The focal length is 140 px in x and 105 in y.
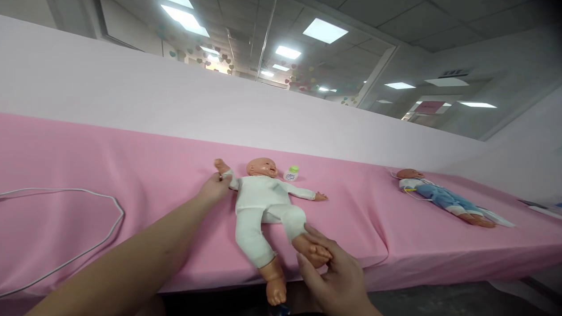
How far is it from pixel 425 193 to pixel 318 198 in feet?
2.59

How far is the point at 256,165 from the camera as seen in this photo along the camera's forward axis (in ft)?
1.73

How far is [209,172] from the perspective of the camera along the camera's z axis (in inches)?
21.72

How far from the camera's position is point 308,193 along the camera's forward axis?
0.53 meters

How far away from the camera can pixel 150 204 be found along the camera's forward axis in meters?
0.35

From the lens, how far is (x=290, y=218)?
30.6cm

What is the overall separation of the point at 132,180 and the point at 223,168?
30.1cm

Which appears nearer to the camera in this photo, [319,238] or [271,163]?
[319,238]

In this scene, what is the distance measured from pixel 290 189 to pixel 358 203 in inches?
11.99

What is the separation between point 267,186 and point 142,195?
0.36 metres

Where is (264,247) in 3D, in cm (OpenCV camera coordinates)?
(-3.3, 24.0, 28.7)

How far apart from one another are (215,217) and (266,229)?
0.463 feet

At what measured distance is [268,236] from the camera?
0.36 metres

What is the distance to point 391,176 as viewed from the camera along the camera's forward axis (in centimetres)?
110.2

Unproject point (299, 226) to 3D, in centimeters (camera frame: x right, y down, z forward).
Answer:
(3.7, 18.3, 29.1)

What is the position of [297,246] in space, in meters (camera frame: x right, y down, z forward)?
(0.029, 0.214, 0.265)

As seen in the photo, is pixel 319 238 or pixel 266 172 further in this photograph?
pixel 266 172

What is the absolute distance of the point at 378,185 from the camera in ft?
2.80

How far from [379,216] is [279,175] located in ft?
1.39

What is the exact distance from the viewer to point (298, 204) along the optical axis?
0.51 m
